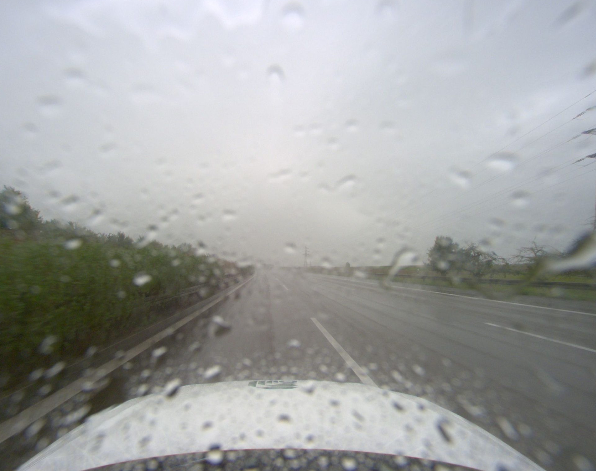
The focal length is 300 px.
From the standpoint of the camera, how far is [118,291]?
6.08m

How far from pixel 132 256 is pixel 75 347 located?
9.84 ft

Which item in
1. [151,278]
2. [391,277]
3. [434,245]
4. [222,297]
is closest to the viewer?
[151,278]

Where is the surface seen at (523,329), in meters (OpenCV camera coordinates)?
(5.23, 2.21, 7.45)

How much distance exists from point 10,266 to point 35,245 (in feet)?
3.38

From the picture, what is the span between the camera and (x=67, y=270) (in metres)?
4.84

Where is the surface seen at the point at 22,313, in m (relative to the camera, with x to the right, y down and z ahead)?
(-3.81, 1.05, 3.68)

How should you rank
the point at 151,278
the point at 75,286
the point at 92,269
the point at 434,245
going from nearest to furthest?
1. the point at 75,286
2. the point at 92,269
3. the point at 151,278
4. the point at 434,245

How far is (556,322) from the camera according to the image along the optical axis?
828cm

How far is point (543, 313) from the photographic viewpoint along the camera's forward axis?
32.3ft

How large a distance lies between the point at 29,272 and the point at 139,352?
2188 millimetres

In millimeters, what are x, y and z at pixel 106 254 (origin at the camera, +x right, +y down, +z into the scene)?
(-4151, 406, 6083)

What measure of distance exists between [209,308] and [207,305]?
65 cm

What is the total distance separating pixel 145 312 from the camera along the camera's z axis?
25.6 ft

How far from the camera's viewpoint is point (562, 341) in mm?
6282

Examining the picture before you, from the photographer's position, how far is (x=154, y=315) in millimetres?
7680

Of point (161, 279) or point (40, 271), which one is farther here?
point (161, 279)

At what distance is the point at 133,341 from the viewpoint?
593 centimetres

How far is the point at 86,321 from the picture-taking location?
4807mm

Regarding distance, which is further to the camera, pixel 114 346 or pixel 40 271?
pixel 114 346

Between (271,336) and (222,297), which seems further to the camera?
(222,297)

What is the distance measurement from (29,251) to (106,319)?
1.85m

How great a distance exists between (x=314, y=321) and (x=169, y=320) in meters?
4.14
